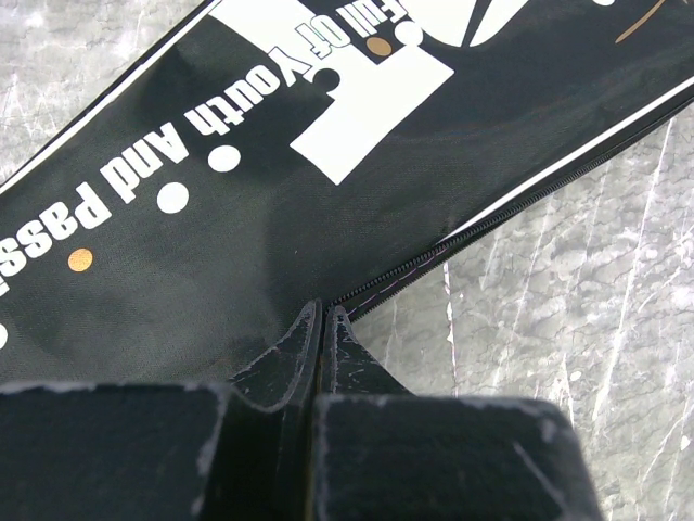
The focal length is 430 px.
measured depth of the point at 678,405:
29 centimetres
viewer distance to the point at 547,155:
19 centimetres
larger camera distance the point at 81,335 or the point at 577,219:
The point at 577,219
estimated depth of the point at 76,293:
17 centimetres
